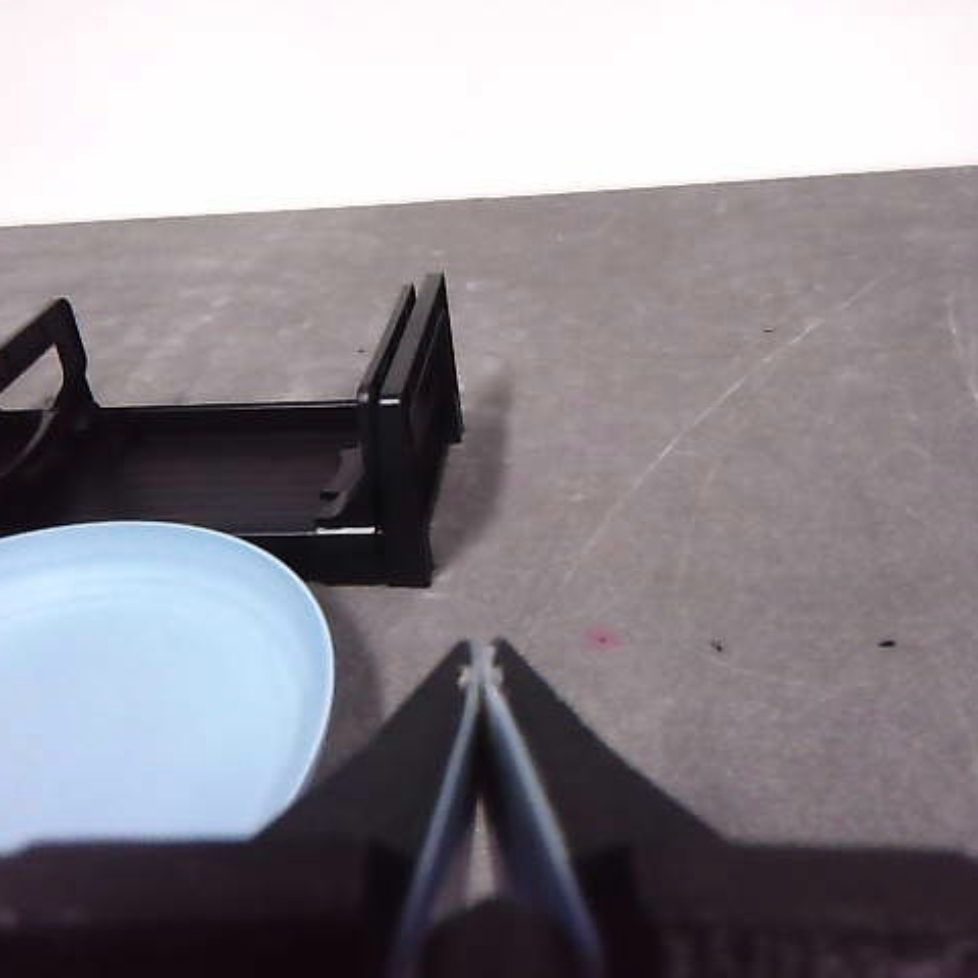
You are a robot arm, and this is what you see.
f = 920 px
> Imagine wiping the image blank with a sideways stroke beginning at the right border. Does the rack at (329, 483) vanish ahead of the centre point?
no
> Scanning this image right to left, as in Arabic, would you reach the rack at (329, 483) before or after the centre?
after
